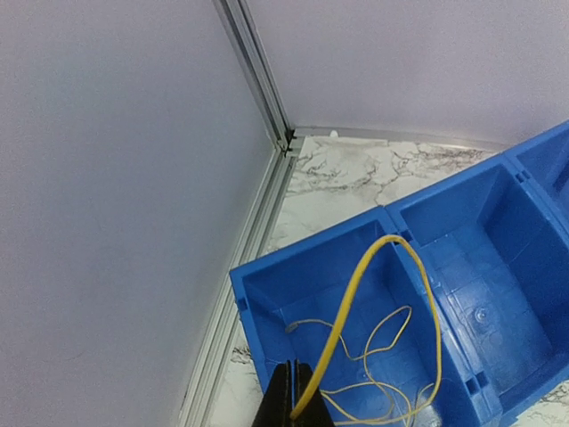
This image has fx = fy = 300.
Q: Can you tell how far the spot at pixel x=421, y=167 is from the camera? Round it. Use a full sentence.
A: The spot at pixel x=421, y=167 lies at roughly 16 inches from the camera.
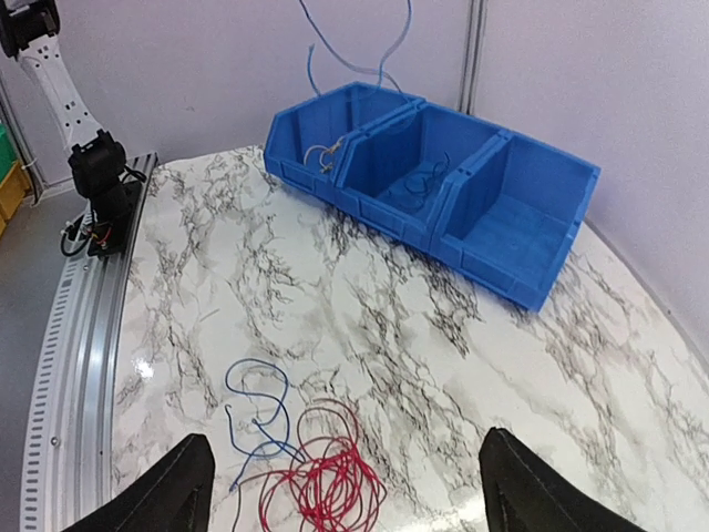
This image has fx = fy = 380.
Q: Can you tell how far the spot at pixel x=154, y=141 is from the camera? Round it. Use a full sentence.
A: The spot at pixel x=154, y=141 lies at roughly 29 inches from the camera.
